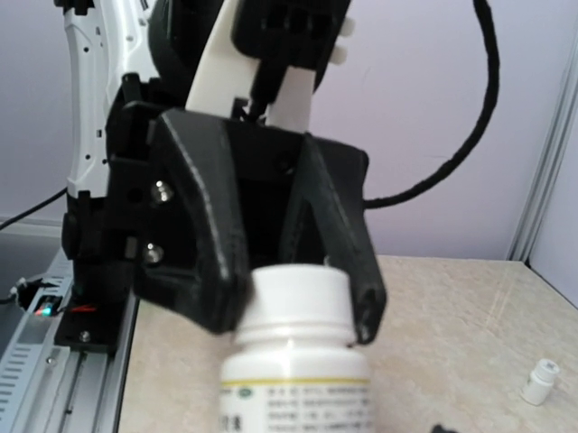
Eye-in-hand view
(1) Work out how far the small white bottle at (540, 382) is from the camera's viewpoint.
A. 0.465 meters
B. 0.213 meters
Solution: A.
(2) Please report the distance between the lens and the surface at (181, 115).
A. 0.144 meters
B. 0.078 meters
Solution: A.
(3) Estimate the distance between the camera and the surface at (290, 350).
A. 0.124 meters
B. 0.087 meters
C. 0.042 meters
D. 0.061 meters
Solution: B.
(4) What's the depth to the surface at (440, 381)?
A. 0.994 meters
B. 0.502 meters
Solution: B.
(5) Pick the farther one: the surface at (556, 182) or the surface at (304, 186).
A. the surface at (556, 182)
B. the surface at (304, 186)
Solution: A.
(6) What's the depth of the surface at (60, 253) in this frame?
A. 2.461 meters
B. 0.634 meters
C. 4.848 meters
D. 1.249 meters
Solution: B.
(7) depth from camera for the surface at (456, 202)
A. 1.729 meters
B. 0.847 meters
C. 0.415 meters
Solution: B.
